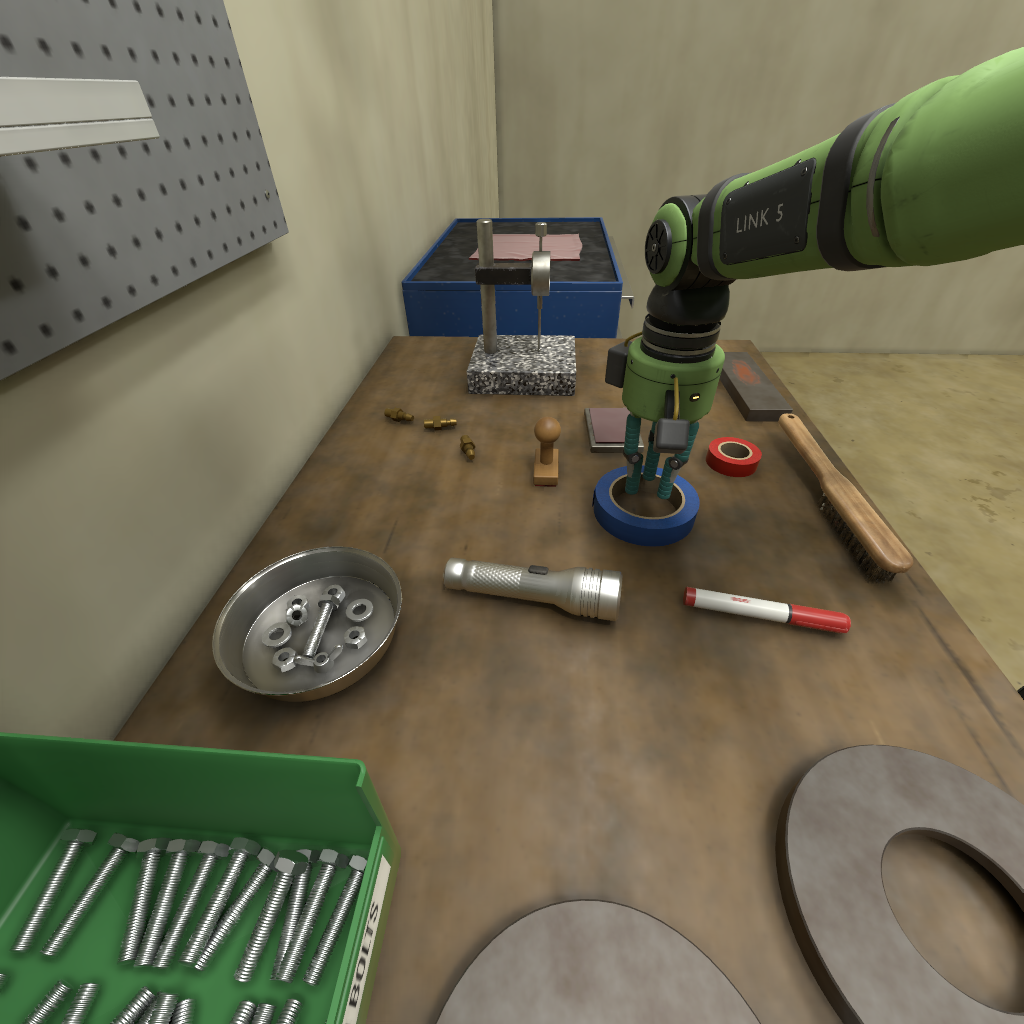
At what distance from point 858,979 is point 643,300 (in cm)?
311.5

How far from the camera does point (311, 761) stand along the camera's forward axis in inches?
9.09

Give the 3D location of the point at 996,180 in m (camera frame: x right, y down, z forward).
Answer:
(0.169, -0.116, 0.169)

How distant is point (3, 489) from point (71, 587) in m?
0.079

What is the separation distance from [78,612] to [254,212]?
39.8 cm

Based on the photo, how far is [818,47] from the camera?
2.148 meters

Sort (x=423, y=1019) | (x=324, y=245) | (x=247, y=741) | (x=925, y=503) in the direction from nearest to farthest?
(x=423, y=1019) → (x=247, y=741) → (x=324, y=245) → (x=925, y=503)

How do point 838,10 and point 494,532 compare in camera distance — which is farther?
point 838,10

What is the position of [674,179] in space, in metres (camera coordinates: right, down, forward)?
(0.842, -1.723, 2.502)

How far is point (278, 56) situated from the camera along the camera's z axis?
0.552 meters

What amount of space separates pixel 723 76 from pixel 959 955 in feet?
10.120

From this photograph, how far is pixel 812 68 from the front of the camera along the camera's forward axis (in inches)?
86.35

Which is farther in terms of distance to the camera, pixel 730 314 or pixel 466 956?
pixel 730 314

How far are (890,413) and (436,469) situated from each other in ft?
9.046

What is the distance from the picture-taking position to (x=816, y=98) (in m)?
2.258

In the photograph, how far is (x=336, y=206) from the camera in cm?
71.0

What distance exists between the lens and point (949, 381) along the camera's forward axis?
2.697 m

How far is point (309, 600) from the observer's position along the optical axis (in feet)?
1.470

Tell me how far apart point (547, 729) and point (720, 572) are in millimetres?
238

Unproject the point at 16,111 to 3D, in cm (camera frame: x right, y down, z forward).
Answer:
(-18.5, -15.0, 18.0)

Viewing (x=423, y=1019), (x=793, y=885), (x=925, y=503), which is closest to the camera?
(x=423, y=1019)

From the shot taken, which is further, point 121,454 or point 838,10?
point 838,10

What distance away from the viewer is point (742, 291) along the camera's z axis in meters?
2.825
